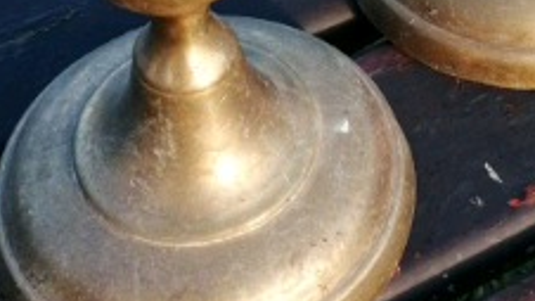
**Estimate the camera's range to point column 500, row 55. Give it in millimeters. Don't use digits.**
Six hundred seventy-seven millimetres

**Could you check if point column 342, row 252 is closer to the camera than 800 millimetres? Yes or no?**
Yes

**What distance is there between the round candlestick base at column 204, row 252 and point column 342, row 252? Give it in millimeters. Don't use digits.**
Thirty-five millimetres

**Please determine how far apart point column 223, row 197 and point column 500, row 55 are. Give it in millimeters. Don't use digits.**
Ninety-seven millimetres

